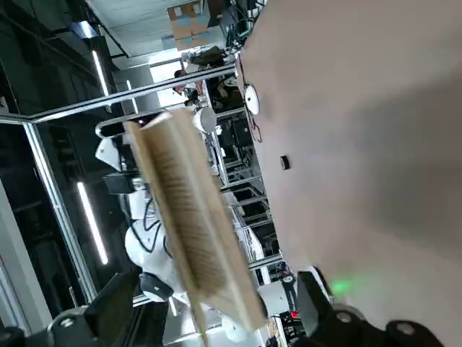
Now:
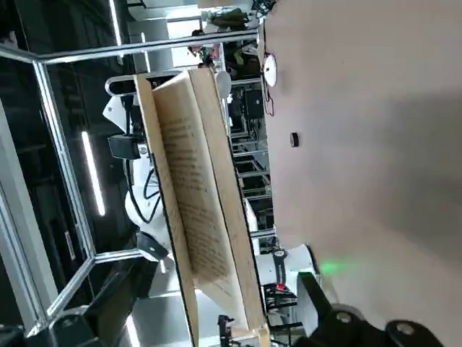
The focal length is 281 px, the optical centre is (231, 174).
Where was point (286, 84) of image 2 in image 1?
[269, 110]
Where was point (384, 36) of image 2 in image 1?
[347, 56]
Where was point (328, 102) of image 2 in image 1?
[309, 122]
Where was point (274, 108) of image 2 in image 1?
[261, 134]
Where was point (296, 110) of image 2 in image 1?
[281, 133]
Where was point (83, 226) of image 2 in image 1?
[85, 279]
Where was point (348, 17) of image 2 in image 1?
[313, 43]
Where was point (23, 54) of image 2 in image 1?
[14, 117]
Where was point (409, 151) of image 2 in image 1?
[392, 158]
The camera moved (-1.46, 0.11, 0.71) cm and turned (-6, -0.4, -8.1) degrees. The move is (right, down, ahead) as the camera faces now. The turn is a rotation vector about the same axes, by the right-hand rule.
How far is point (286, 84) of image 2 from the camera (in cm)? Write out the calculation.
In image 1: (269, 110)
Lens distortion: small
With the camera's turn undone = (269, 110) rotated by (6, 0.4, 8.1) degrees = (283, 85)
Parallax in x = 283 - 286 = -3 px, too small to triangulate
Depth ≈ 110.4 cm
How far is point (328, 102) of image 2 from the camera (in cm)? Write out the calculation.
In image 1: (309, 122)
Lens distortion: small
With the camera's turn undone = (309, 122) rotated by (6, 0.4, 8.1) degrees = (322, 103)
Parallax in x = 322 - 328 = -6 px, too small to triangulate
Depth ≈ 75.1 cm
